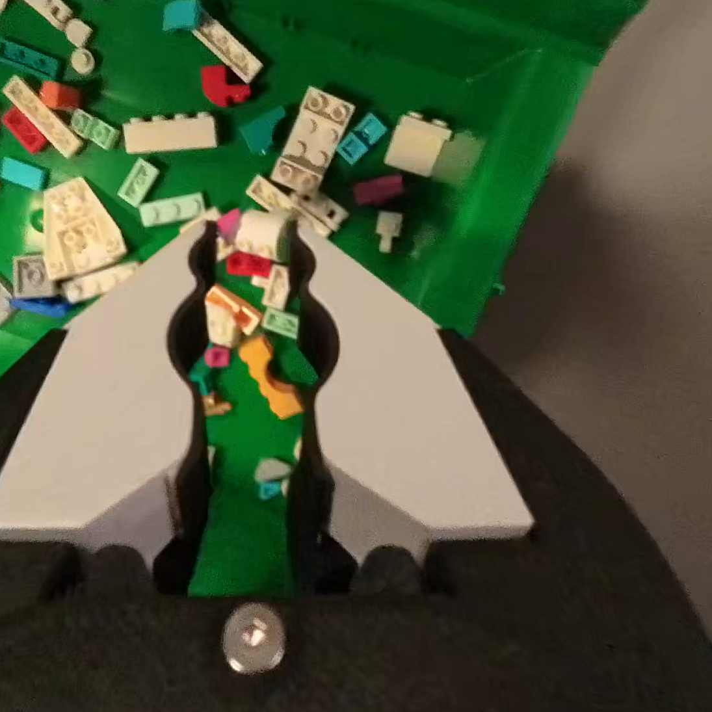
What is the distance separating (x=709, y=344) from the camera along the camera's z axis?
8.29 inches

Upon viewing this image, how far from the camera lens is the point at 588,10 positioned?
10.4 centimetres

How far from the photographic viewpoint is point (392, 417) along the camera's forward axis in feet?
0.271

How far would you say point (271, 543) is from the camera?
0.217 metres

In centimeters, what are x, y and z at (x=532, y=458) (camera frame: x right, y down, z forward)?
(2.3, 1.3, 8.1)

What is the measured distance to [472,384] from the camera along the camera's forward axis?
9.1 cm

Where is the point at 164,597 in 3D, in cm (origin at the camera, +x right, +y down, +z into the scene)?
(-2.0, 2.4, 5.5)

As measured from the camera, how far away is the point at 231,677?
2.01 inches

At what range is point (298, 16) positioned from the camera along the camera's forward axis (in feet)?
0.481

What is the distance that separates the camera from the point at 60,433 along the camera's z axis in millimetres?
71

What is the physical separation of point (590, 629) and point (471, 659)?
16 millimetres

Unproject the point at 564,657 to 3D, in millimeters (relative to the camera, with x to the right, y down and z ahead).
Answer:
(19, 29, 62)

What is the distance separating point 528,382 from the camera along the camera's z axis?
0.214 metres
